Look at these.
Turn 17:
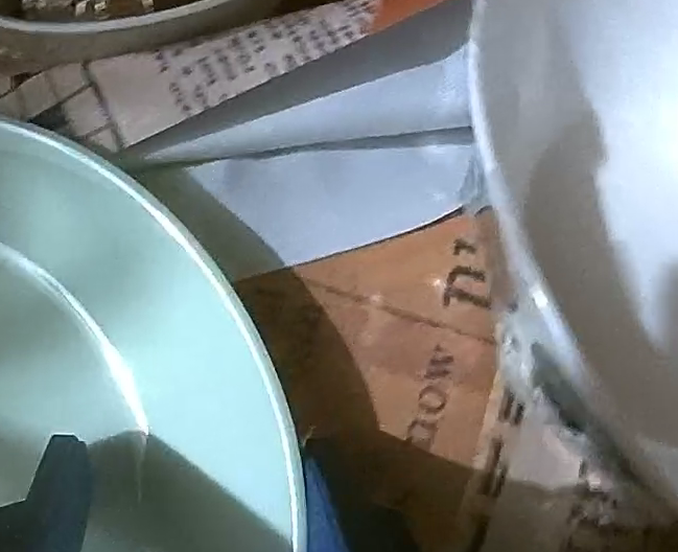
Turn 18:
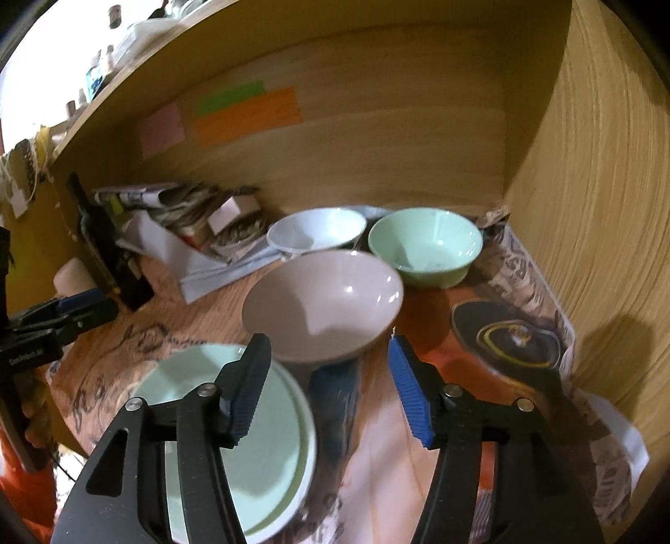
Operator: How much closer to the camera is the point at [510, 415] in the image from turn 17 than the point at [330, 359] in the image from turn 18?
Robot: 5.3 cm.
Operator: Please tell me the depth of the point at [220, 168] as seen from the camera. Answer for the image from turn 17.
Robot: Around 13.6 cm.
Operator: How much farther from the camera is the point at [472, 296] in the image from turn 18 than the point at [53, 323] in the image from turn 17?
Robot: 15.0 cm.
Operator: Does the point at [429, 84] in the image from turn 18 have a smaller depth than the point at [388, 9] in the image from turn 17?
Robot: No.
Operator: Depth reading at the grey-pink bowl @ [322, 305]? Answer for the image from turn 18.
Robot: Around 30.6 cm.
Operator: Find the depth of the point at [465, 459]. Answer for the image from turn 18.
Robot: Around 4.5 cm.
